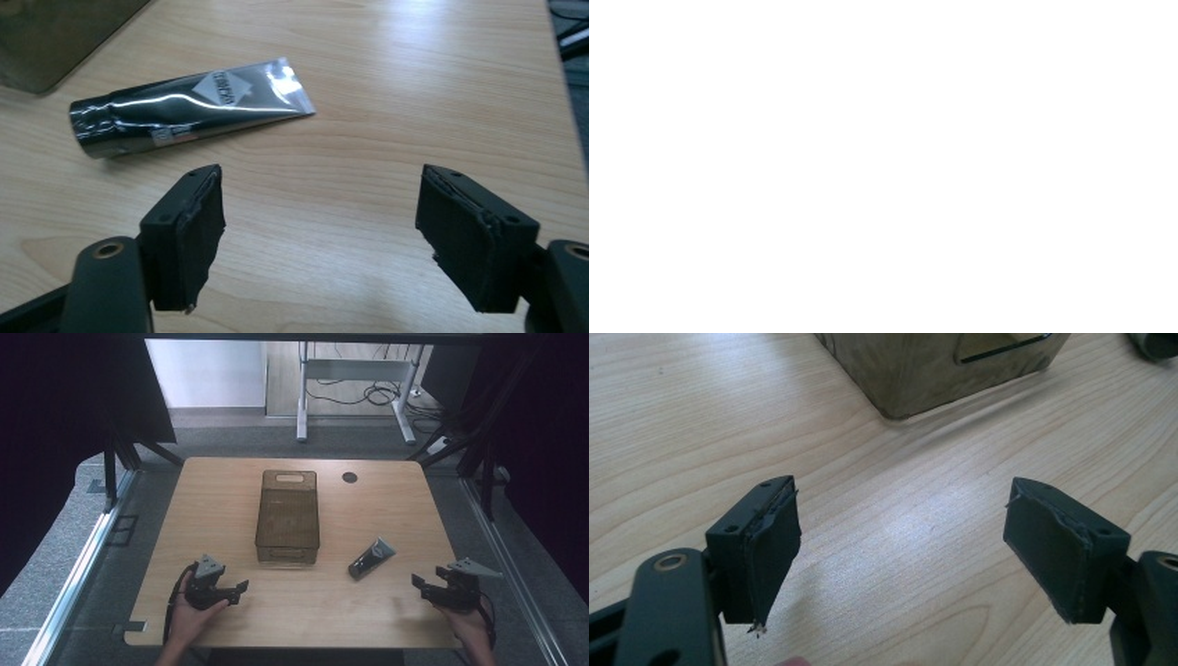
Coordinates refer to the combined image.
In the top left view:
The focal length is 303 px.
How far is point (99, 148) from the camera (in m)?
0.179
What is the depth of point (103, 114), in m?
0.179
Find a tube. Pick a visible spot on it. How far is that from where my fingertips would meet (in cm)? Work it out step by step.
Where the fingertips would meet: at (317, 183), depth ≈ 11.2 cm
Tube: at (188, 106), depth ≈ 19.0 cm
Forward = object depth - fingertip depth = 19.0 - 11.2 = 7.8 cm
Right of the fingertips ≈ -7.6 cm
Down from the fingertips ≈ -4.4 cm
Distance = sqrt(forward^2 + right^2 + down^2) = sqrt(7.8^2 + (-7.6)^2 + (-4.4)^2) = 11.7 cm
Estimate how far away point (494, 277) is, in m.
0.068
